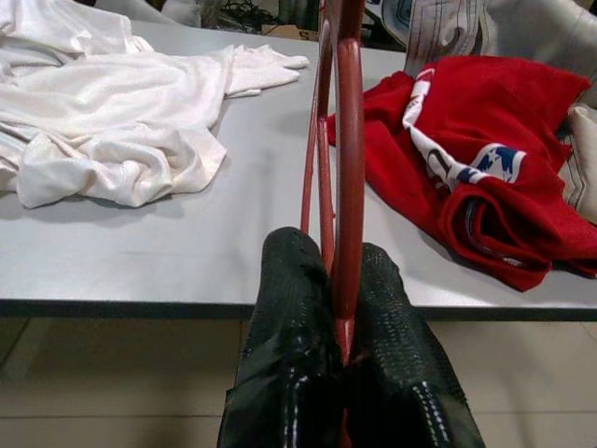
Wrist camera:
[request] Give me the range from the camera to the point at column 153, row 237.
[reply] Approximately 0.266 m
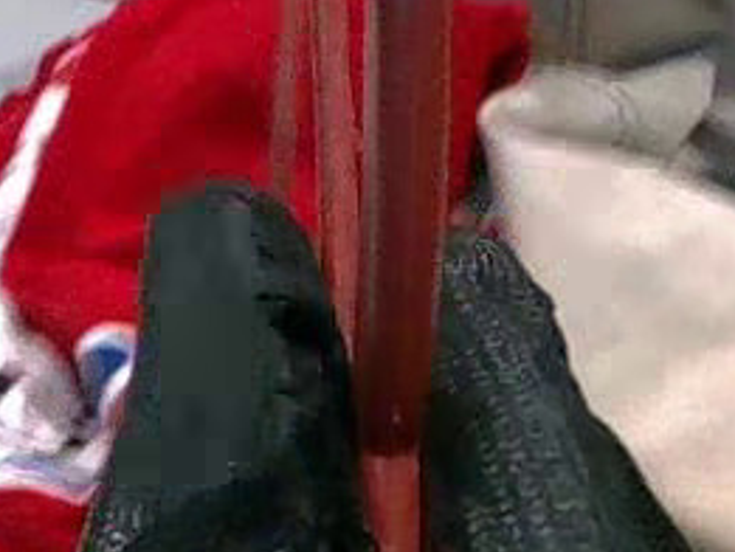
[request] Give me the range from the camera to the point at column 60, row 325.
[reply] Approximately 0.294 m
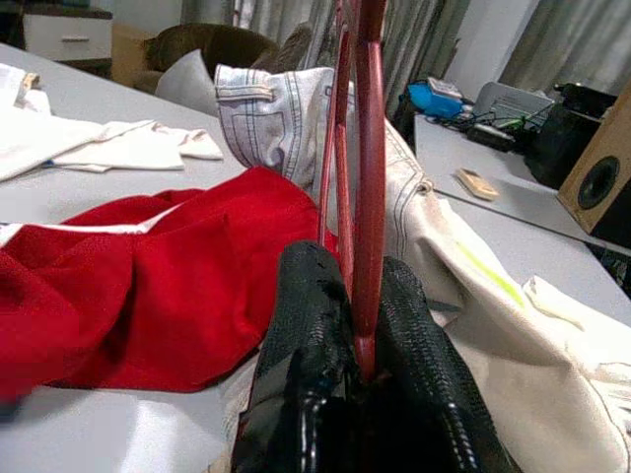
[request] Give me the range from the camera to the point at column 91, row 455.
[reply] Approximately 0.215 m
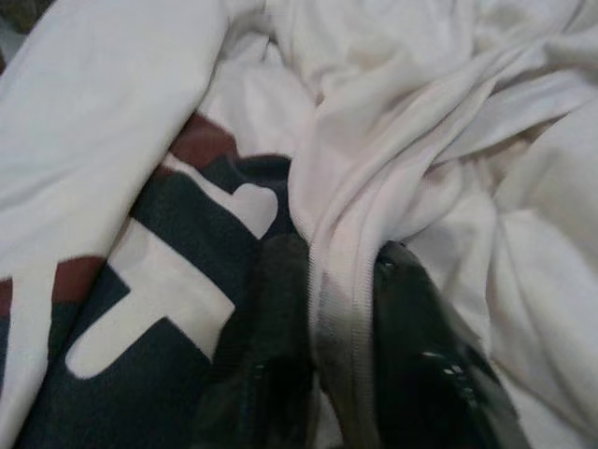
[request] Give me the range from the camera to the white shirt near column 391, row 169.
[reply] Approximately 0.104 m
